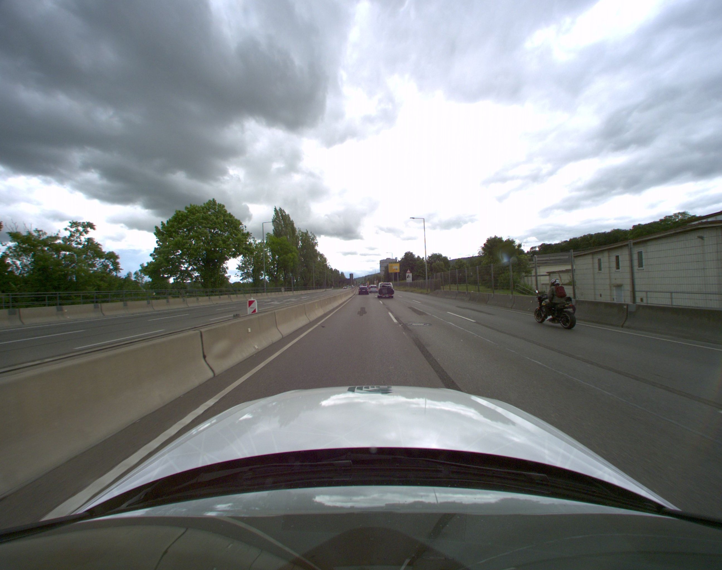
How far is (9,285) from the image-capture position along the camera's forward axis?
17120mm

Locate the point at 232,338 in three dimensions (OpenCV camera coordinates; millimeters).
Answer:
(-2761, 1130, 5579)

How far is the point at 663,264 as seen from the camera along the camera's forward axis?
65.6ft

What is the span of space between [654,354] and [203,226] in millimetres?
35358

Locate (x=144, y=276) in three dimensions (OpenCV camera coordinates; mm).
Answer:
(-23153, -734, 28241)

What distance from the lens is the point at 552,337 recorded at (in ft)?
25.0

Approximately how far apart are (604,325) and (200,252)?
32.5m

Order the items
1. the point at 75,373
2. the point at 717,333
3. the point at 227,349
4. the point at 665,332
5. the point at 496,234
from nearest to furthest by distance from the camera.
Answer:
the point at 75,373, the point at 227,349, the point at 717,333, the point at 665,332, the point at 496,234

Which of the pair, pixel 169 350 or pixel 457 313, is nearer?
pixel 169 350

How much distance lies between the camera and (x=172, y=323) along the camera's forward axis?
1224 cm

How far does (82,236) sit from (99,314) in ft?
26.0

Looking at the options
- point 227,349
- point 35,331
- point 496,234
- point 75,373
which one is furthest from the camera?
point 496,234

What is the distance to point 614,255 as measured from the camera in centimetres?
2694

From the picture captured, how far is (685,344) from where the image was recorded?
656 cm

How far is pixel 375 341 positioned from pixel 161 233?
108ft

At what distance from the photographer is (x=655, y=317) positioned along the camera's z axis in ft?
27.1

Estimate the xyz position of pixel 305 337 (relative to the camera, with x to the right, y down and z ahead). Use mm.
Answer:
(-1804, 1600, 8096)

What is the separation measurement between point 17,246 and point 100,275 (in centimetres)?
541

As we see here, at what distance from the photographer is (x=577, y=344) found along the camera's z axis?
6.73 m

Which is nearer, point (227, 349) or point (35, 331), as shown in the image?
point (227, 349)

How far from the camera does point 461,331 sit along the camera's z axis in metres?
8.67

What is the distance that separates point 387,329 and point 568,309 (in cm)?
606

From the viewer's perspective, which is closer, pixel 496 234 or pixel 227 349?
pixel 227 349
